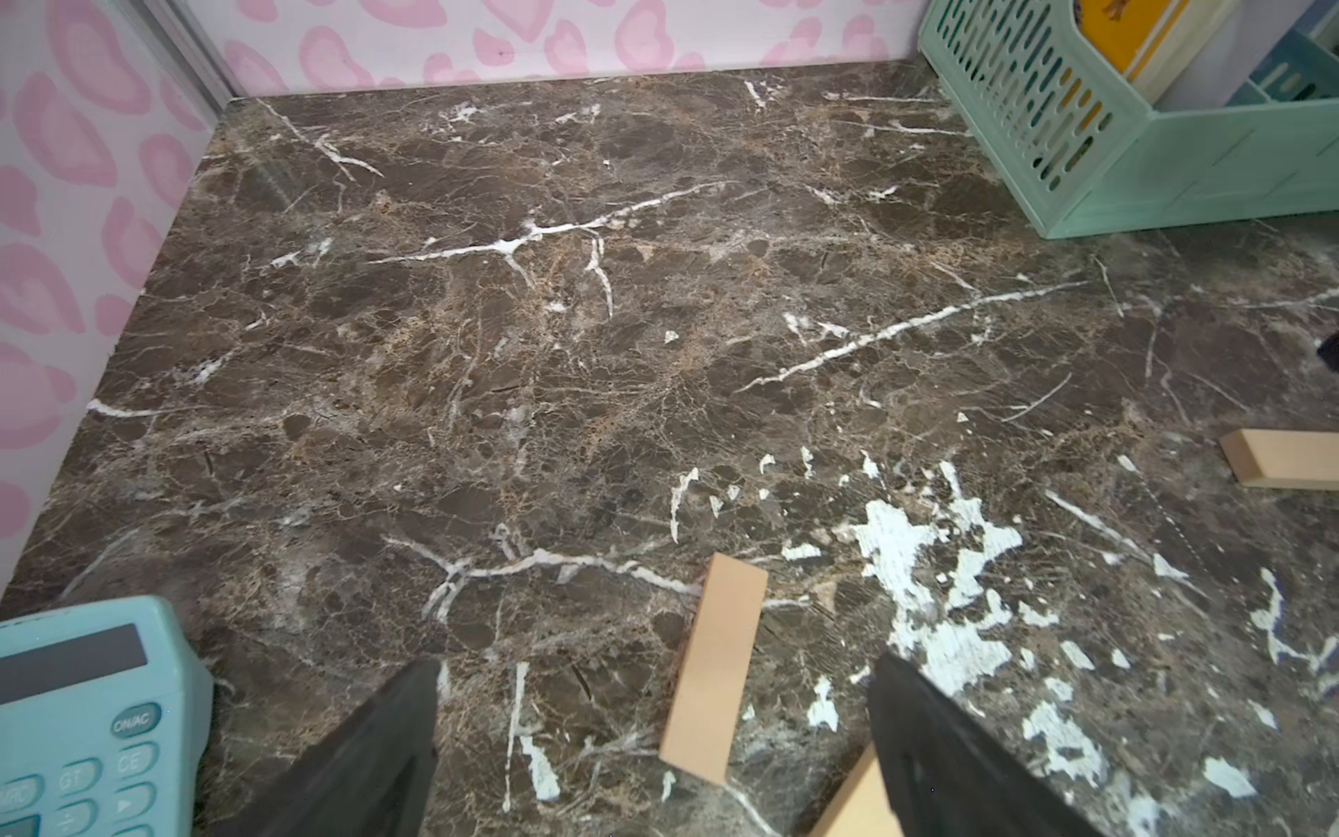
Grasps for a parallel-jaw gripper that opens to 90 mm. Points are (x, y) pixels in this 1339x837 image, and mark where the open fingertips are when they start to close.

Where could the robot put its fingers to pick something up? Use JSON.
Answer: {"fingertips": [[665, 638], [766, 679]]}

